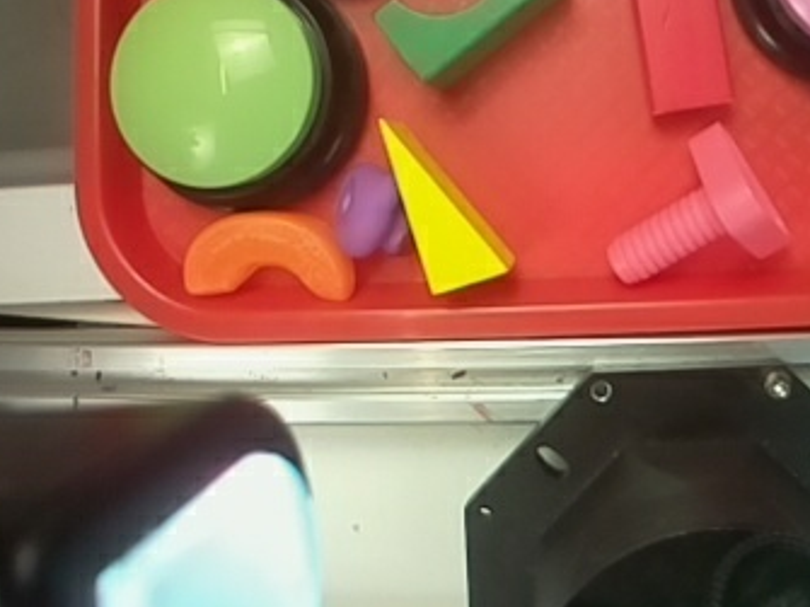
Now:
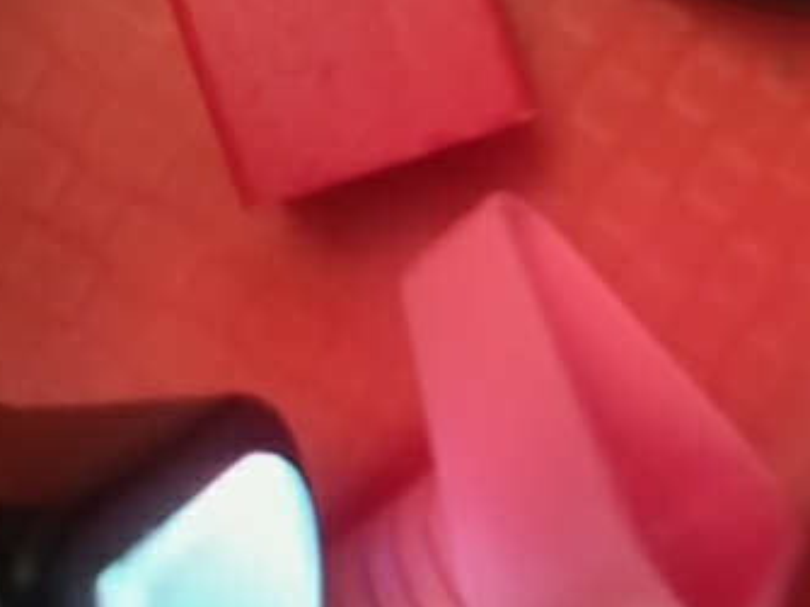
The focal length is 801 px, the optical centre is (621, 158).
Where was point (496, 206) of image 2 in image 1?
[718, 126]
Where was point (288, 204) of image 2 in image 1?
[653, 117]
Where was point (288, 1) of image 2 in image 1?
[673, 60]
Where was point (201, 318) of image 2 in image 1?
[623, 146]
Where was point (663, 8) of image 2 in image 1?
[776, 76]
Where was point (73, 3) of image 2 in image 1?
[602, 49]
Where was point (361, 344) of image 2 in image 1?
[667, 163]
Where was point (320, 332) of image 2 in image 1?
[656, 157]
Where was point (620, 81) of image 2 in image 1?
[759, 97]
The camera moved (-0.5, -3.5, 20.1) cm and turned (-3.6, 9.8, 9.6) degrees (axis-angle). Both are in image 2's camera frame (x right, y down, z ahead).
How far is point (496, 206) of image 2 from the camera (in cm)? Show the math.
Same point in image 1: (718, 126)
Lens distortion: small
With the camera's turn undone = (718, 126) rotated by (3.6, -9.8, -9.6) degrees = (570, 72)
Shift in y = 72 − 206 = -134 px
Pixels from centre = 72 − 158 = -86 px
Depth = (focal length × move down − pixels from centre × move ahead) ÷ shift = (801 × (-3.5) − (-86) × 20.1) ÷ (-134) = (-2803.5 − (-1728.6)) ÷ (-134) = -1074.9 ÷ (-134) = 8.0 cm
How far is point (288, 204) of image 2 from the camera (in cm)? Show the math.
Same point in image 1: (653, 117)
Lens distortion: small
With the camera's turn undone = (653, 117) rotated by (3.6, -9.8, -9.6) degrees = (504, 73)
Shift in x = 504 − 288 = 216 px
Pixels from centre = 504 − 621 = -117 px
Depth = (focal length × move right − pixels from centre × move ahead) ÷ shift = (801 × (-0.5) − (-117) × 20.1) ÷ 216 = (-400.5 − (-2351.7)) ÷ 216 = 1951.2 ÷ 216 = 9.0 cm
